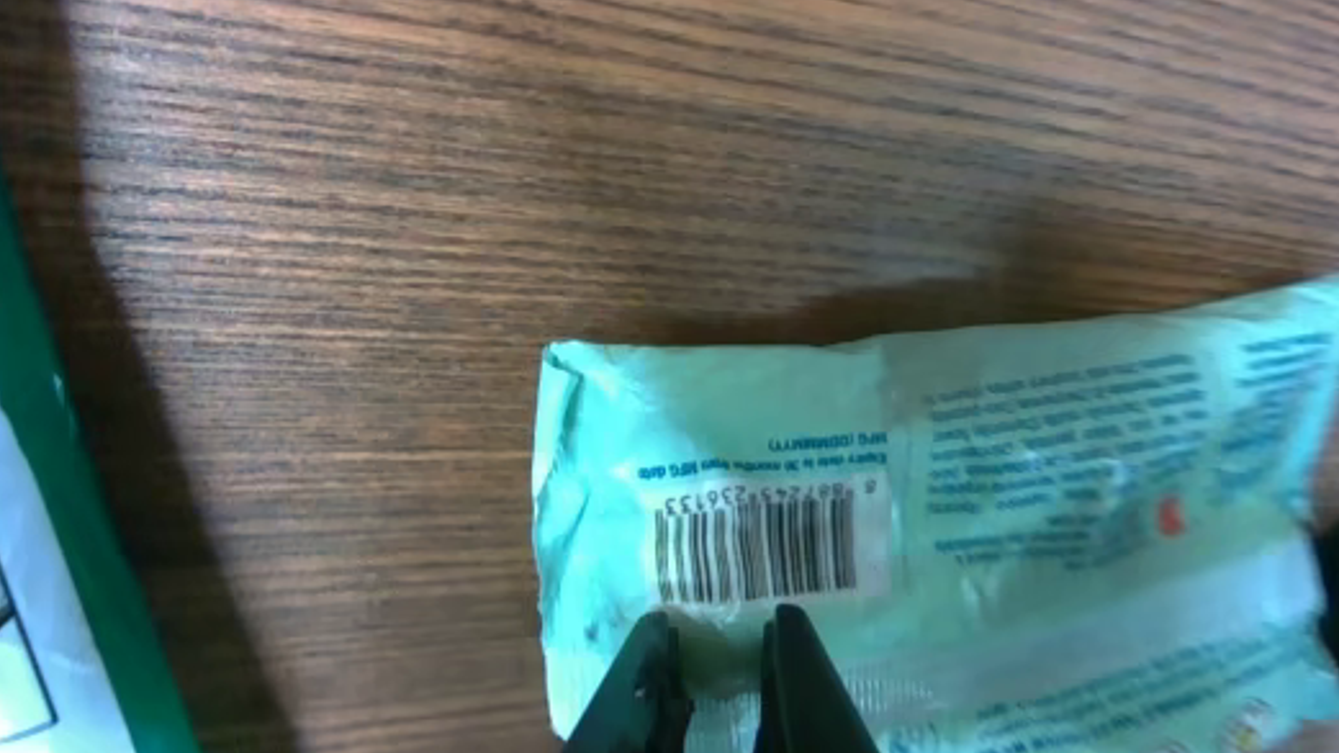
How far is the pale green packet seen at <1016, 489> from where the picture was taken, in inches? Roughly 4.0 in.
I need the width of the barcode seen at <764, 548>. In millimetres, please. roughly 12 mm
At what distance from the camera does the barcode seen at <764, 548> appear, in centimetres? 9.4 cm.
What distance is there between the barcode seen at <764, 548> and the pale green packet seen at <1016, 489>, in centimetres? It comes to 3.2 cm.
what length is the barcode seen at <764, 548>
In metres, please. Roughly 0.023 m at its longest.
